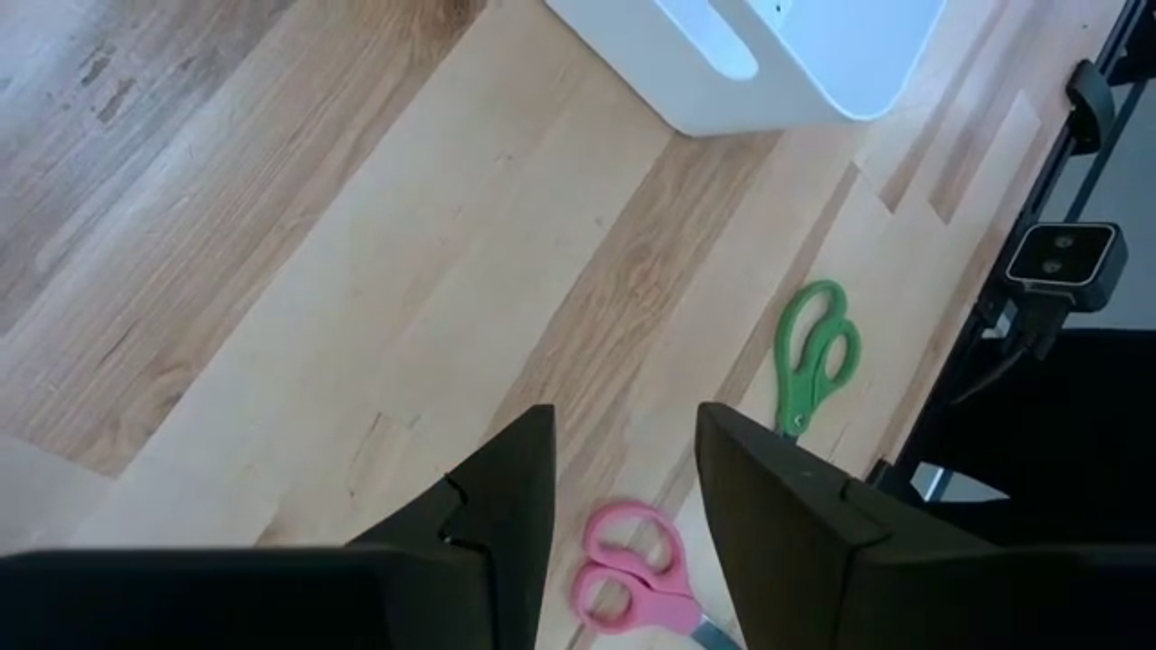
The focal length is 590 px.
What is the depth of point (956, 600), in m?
0.044
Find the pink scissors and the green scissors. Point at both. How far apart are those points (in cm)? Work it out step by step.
Pink scissors: at (663, 605), depth: about 26.7 cm
Green scissors: at (808, 385), depth: about 29.4 cm
Difference across the image: about 12.5 cm
Depth difference = 29.4 - 26.7 = 2.7 cm
Straight-line distance = sqrt(difference across the image^2 + depth difference^2) = sqrt(12.5^2 + 2.7^2) = 12.8 cm
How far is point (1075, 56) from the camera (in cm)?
38.6
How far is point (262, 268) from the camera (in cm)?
18.4
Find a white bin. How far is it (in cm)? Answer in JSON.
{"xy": [699, 60], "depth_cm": 19.1}
